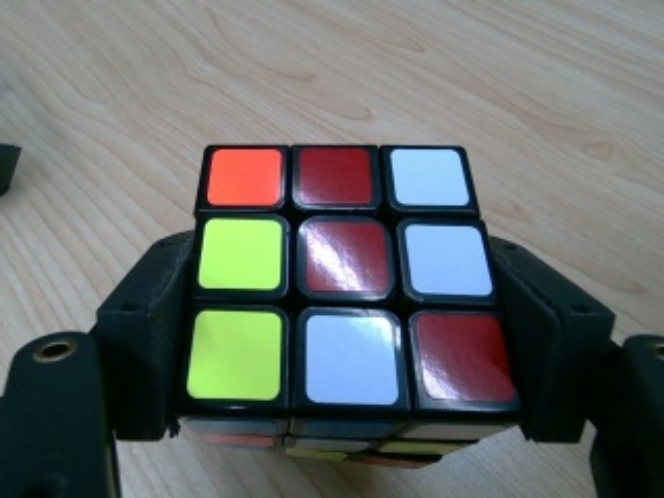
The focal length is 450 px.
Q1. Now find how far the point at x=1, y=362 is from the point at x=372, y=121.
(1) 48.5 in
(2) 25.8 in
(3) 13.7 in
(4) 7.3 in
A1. (4)

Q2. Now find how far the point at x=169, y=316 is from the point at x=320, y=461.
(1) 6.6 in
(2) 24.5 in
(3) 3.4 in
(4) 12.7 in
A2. (3)

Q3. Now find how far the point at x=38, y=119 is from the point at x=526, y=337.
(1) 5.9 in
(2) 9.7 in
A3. (2)

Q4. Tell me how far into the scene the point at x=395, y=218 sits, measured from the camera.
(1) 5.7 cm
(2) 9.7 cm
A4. (2)

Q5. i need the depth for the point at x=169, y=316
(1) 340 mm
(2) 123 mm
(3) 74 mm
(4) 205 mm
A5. (3)

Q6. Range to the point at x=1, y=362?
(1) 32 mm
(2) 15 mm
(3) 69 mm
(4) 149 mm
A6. (4)

